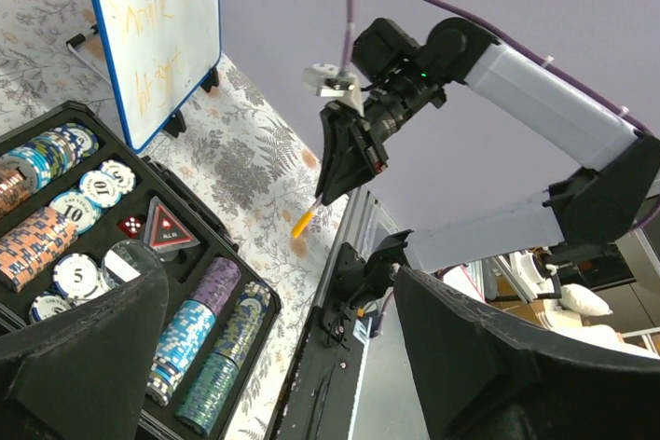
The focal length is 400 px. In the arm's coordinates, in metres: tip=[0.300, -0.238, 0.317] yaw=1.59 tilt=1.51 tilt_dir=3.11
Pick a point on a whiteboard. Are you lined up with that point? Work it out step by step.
Whiteboard: pixel (161, 33)
Where the gripper would land if lowered vertically: (41, 406)
Offset right in the picture: about -0.031 m (as if seen from straight overhead; perspective puts the point's pixel right of the landing spot)
Offset up in the picture: about 0.390 m
Picture right, in the arm's axes = (cos(yaw), sin(yaw)) = (cos(1.59), sin(1.59)) = (-0.019, 1.000)
Picture up, in the arm's axes = (-sin(yaw), cos(yaw)) = (-1.000, -0.019)
Move = offset right * picture right + offset up * picture up = -0.031 * (-0.019, 1.000) + 0.390 * (-1.000, -0.019) = (-0.389, -0.038) m
New position = tip + move = (0.300, -0.238) + (-0.389, -0.038) = (-0.089, -0.276) m
Length of the move = sqrt((-0.389)^2 + (-0.038)^2) = 0.391 m
Lined up (within 0.02 m)? 0.391 >= 0.02, so no
